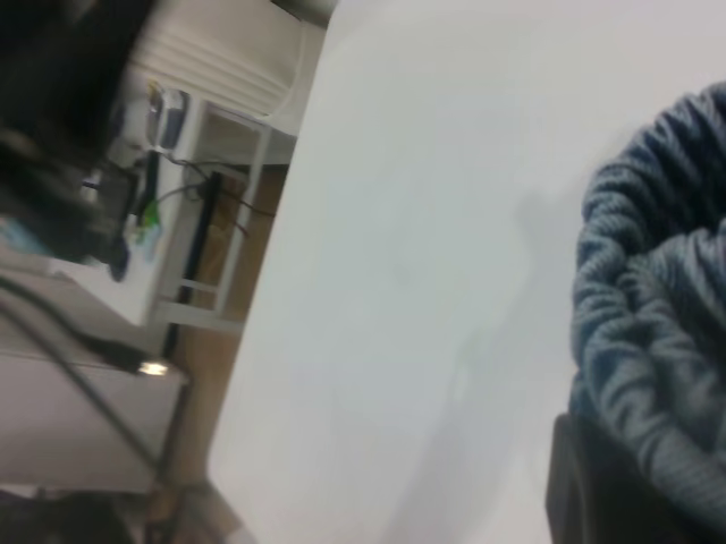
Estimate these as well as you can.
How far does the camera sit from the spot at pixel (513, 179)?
About 52.9 cm from the camera.
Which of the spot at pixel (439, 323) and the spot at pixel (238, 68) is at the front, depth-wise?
The spot at pixel (439, 323) is closest.
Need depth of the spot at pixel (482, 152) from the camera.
The depth is 56.5 cm.
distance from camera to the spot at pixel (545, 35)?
Maybe 53.7 cm.
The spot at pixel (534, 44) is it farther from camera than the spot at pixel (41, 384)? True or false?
false
